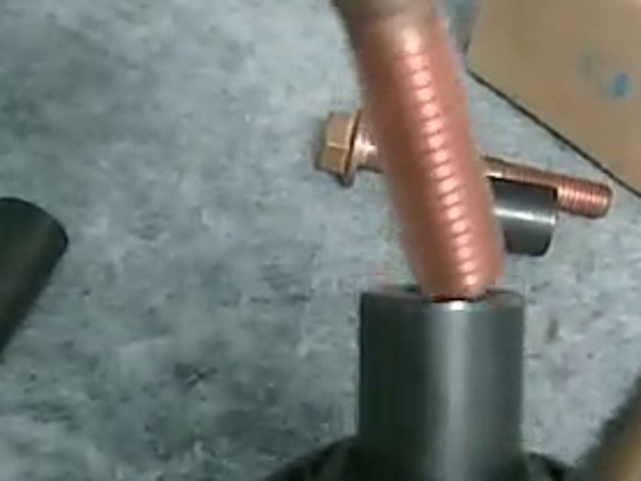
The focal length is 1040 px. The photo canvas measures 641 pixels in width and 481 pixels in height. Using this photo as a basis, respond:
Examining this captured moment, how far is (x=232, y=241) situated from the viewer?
0.246m

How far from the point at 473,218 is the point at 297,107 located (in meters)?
0.179

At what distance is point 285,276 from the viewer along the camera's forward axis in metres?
0.242

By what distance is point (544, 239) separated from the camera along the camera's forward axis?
244 mm

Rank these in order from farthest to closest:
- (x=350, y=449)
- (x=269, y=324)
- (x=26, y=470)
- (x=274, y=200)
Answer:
(x=274, y=200)
(x=269, y=324)
(x=26, y=470)
(x=350, y=449)

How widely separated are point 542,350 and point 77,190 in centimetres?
11.3

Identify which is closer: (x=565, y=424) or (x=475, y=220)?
(x=475, y=220)

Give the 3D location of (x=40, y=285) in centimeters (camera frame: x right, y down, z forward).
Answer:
(-5.7, 1.0, 23.0)

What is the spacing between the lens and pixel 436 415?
10.8 centimetres

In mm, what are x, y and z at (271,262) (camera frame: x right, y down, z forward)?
(-11, 5, 244)

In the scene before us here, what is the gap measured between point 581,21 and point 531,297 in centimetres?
6.9

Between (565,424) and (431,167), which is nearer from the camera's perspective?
(431,167)

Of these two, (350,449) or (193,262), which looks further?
(193,262)

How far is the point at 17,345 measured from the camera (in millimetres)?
224

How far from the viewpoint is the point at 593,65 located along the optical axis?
0.838 feet

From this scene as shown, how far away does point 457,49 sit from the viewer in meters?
0.300

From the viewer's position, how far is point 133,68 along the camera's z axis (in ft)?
0.920

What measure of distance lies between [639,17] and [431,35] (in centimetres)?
16.5

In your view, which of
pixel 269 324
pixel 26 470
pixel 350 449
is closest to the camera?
pixel 350 449

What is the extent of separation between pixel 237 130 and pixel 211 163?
0.043ft

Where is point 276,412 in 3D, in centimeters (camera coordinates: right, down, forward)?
(-0.9, 3.6, 21.9)

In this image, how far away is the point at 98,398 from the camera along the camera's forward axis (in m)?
0.218
